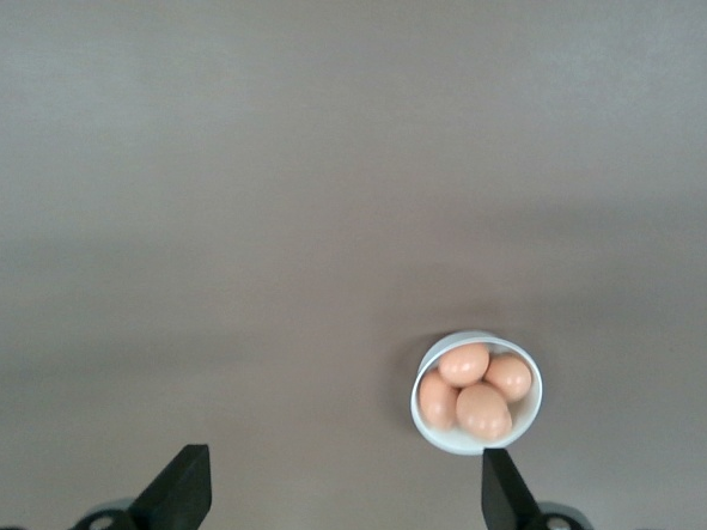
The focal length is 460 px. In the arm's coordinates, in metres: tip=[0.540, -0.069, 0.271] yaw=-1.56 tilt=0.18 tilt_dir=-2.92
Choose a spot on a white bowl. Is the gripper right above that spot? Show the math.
White bowl: at (456, 442)
Where the gripper would land: (353, 269)
Error right in the image ≈ 0.090 m
Error up in the image ≈ -0.158 m
Image right, in the arm's axes = (cos(yaw), sin(yaw)) = (cos(-1.56), sin(-1.56)) = (0.011, -1.000)
Image up, in the arm's axes = (-sin(yaw), cos(yaw)) = (1.000, 0.011)
Move = error right × image right + error up × image up = 0.090 × (0.011, -1.000) + (-0.158) × (1.000, 0.011) = (-0.157, -0.092) m
Goal = tip + move = (0.540, -0.069) + (-0.157, -0.092) = (0.383, -0.161) m
Distance to move = √((-0.157)² + (-0.092)²) = 0.182 m
Lined up (within 0.02 m)? 0.182 ≥ 0.02, so no
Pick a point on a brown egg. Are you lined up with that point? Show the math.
Brown egg: at (482, 413)
Where the gripper would land: (353, 269)
Error right in the image ≈ 0.105 m
Error up in the image ≈ -0.110 m
Image right, in the arm's axes = (cos(yaw), sin(yaw)) = (cos(-1.56), sin(-1.56)) = (0.011, -1.000)
Image up, in the arm's axes = (-sin(yaw), cos(yaw)) = (1.000, 0.011)
Move = error right × image right + error up × image up = 0.105 × (0.011, -1.000) + (-0.110) × (1.000, 0.011) = (-0.109, -0.106) m
Goal = tip + move = (0.540, -0.069) + (-0.109, -0.106) = (0.431, -0.175) m
Distance to move = √((-0.109)² + (-0.106)²) = 0.152 m
Lined up (within 0.02 m)? 0.152 ≥ 0.02, so no
